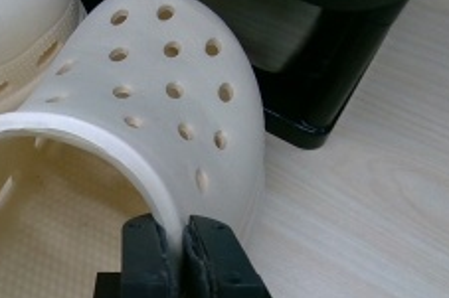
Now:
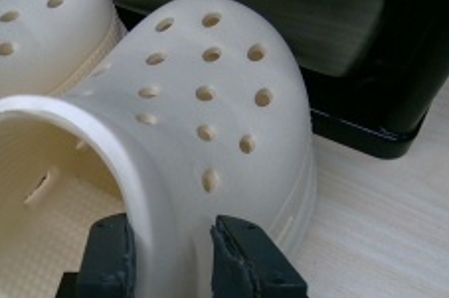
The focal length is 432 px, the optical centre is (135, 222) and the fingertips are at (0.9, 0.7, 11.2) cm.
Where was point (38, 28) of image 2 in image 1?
out of view
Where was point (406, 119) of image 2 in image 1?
[324, 115]
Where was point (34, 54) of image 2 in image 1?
out of view
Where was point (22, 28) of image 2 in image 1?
out of view
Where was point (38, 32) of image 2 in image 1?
out of view
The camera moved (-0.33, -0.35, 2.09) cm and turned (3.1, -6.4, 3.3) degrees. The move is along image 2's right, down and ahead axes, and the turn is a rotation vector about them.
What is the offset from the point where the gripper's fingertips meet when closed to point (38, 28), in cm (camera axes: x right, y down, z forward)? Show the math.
Match in image 1: out of view, so can't triangulate
Depth by eye ~ 19.0 cm
Right of the camera = (x - centre x) * depth / focal length = (38 - 135) * 19.0 / 432 = -4.3 cm
Down from the camera = (y - centre y) * depth / focal length = (28 - 222) * 19.0 / 432 = -8.5 cm
From the fingertips = (right, down, depth) - fingertips = (-4.3, -8.5, 19.0) - (0.9, 0.7, 11.2) = (-5.2, -9.2, 7.8) cm
If I closed now, would that point be between the fingertips? no
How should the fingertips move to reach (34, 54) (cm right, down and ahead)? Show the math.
Match in image 1: out of view, so can't triangulate
Depth by eye ~ 18.7 cm
Right of the camera = (x - centre x) * depth / focal length = (34 - 135) * 18.7 / 432 = -4.4 cm
Down from the camera = (y - centre y) * depth / focal length = (54 - 222) * 18.7 / 432 = -7.3 cm
From the fingertips = (right, down, depth) - fingertips = (-4.4, -7.3, 18.7) - (0.9, 0.7, 11.2) = (-5.3, -8.0, 7.5) cm
If I closed now, would that point be between the fingertips? no
